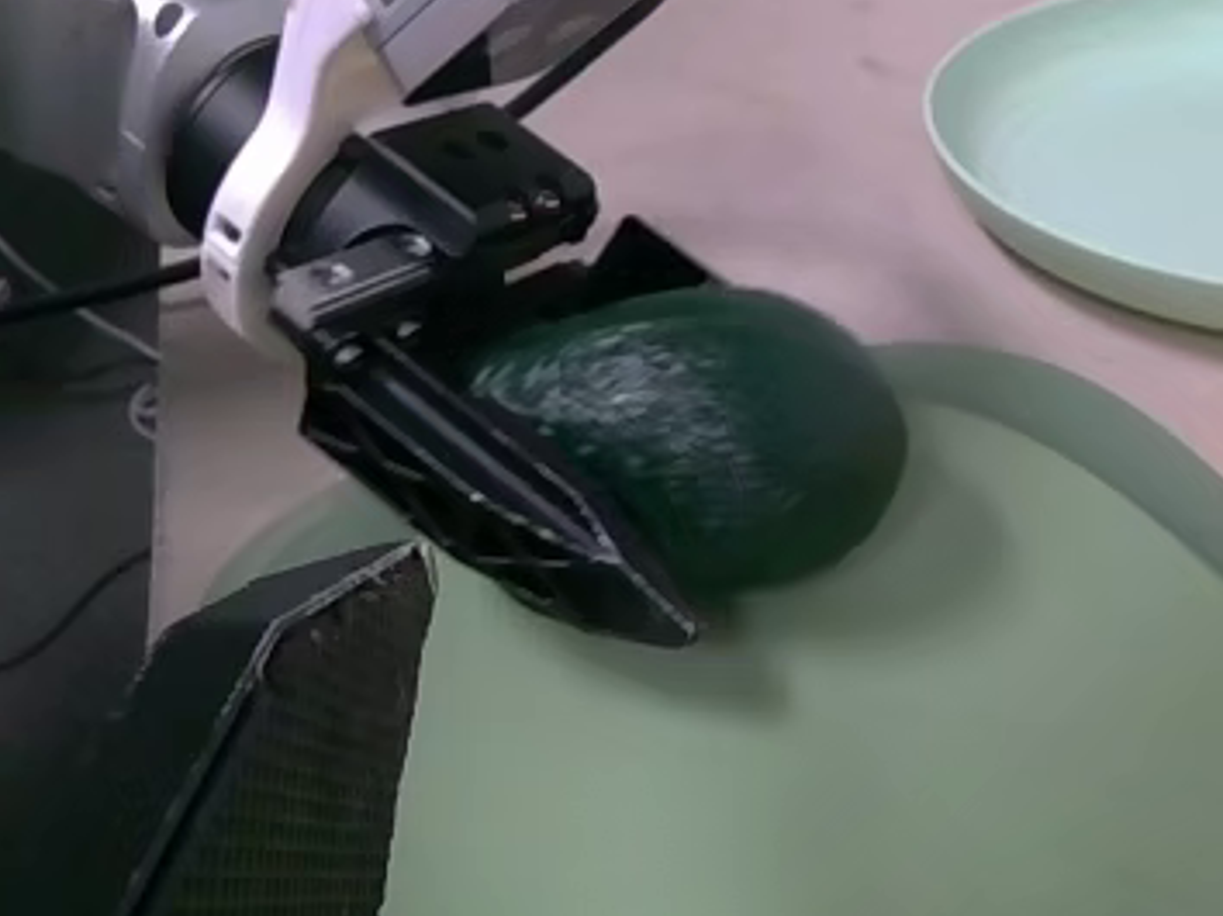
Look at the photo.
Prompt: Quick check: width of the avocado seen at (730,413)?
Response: Maybe 2.5 in.

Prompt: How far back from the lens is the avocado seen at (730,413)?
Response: Close to 9.3 in.

